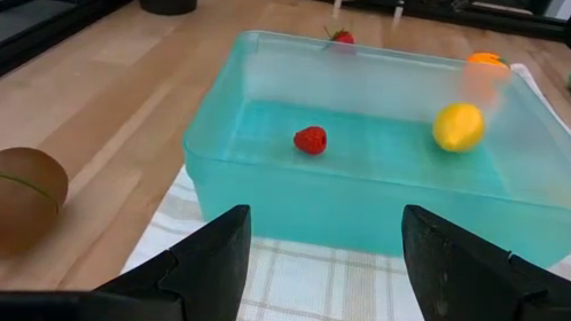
Operator: how far away is the yellow lemon at (x=458, y=126) from the camera in this shot
(Unit: centimeters)
Robot: 31.1 cm
Operator: i need the depth for the small red strawberry at (x=310, y=139)
(Unit: centimeters)
Robot: 30.4 cm
Operator: For my depth test, please say which of pixel (x=303, y=20) and pixel (x=304, y=313) is the farther object.
Robot: pixel (x=303, y=20)
Operator: Range to pixel (x=389, y=276)? (Unit: centimeters)
Robot: 23.2 cm
Operator: closer to camera: pixel (x=236, y=75) or pixel (x=36, y=259)?
Robot: pixel (x=36, y=259)
